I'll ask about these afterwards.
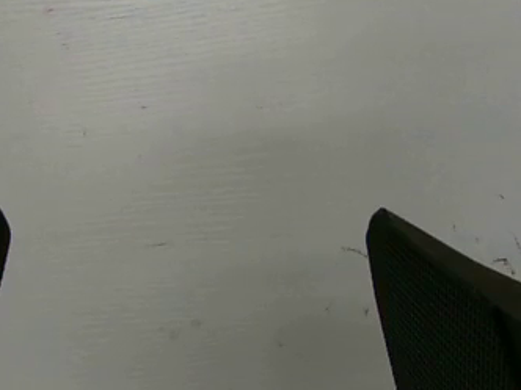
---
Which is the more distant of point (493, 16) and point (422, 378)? point (493, 16)
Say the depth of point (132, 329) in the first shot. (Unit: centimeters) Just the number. 36.9
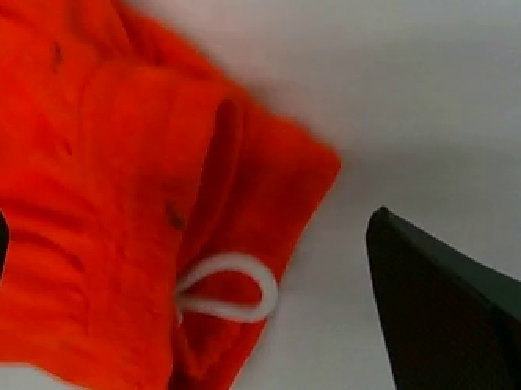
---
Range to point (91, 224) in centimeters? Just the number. 27.4
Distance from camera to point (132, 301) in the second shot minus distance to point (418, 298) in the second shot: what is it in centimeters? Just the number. 14.6
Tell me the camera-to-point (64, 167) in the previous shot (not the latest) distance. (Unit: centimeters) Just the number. 35.1
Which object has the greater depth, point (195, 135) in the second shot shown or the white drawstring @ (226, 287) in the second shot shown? white drawstring @ (226, 287) in the second shot shown
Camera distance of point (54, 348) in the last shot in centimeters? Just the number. 30.3
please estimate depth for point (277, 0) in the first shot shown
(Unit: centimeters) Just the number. 34.1
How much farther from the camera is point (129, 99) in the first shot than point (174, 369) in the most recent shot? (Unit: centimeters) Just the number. 6.5
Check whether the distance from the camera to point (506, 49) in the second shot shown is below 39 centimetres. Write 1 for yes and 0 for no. 1
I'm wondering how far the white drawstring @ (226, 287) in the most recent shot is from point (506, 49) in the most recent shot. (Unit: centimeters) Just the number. 15.1
